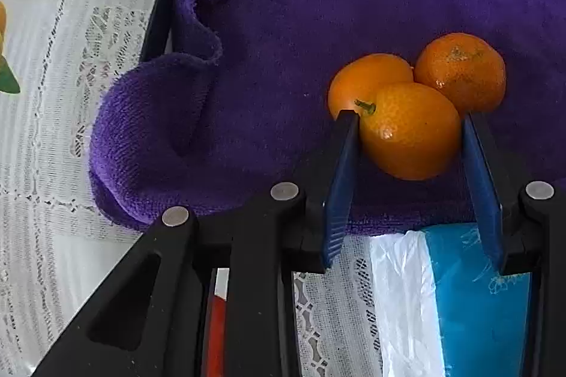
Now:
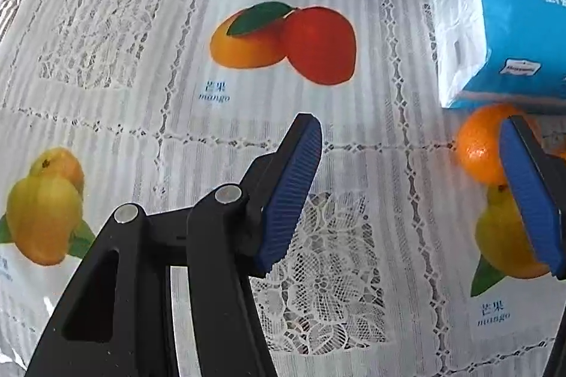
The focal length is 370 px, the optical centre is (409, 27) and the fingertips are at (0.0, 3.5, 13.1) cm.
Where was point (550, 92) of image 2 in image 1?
out of view
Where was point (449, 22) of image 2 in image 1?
[396, 327]
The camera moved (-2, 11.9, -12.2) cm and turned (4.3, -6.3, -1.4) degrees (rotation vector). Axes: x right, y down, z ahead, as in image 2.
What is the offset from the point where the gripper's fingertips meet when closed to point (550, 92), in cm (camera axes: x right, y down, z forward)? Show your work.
In image 1: out of view, so can't triangulate
Depth: about 18.5 cm
Right of the camera: about 7.5 cm
Down from the camera: about 3.4 cm
Offset = (right, down, depth) - fingertips = (7.5, 3.4, 18.5) - (0.0, 3.5, 13.1) = (7.5, -0.1, 5.4) cm
Would closing now pinch that exact spot? no
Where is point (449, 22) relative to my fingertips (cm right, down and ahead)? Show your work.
In image 1: (396, 327)
Lens distortion: too large to triangulate
Depth: about 20.8 cm
Right of the camera = (x - centre x) * depth / focal length = (449 - 409) * 20.8 / 370 = 2.2 cm
Down from the camera = (y - centre y) * depth / focal length = (22 - 27) * 20.8 / 370 = -0.3 cm
Offset = (right, down, depth) - fingertips = (2.2, -0.3, 20.8) - (0.0, 3.5, 13.1) = (2.2, -3.8, 7.7) cm
Would closing now pinch that exact spot? no
